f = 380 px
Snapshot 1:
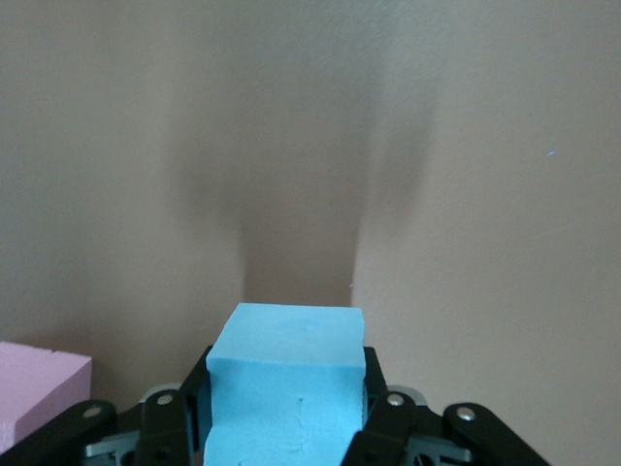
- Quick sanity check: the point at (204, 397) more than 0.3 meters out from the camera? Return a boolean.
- False
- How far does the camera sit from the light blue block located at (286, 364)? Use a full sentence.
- The estimated depth of the light blue block located at (286, 364) from the camera is 0.13 meters.
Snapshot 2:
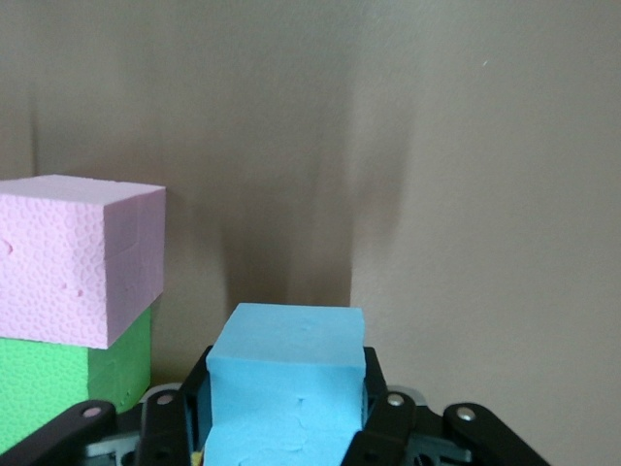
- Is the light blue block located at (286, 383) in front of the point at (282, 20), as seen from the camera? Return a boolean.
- True
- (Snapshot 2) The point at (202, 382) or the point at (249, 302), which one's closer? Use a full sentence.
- Between the point at (249, 302) and the point at (202, 382), the one closer to the camera is the point at (202, 382).
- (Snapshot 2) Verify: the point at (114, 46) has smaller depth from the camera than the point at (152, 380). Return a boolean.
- True
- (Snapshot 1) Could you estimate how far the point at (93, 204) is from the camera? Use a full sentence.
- The distance from the camera to the point at (93, 204) comes out to 0.22 meters.
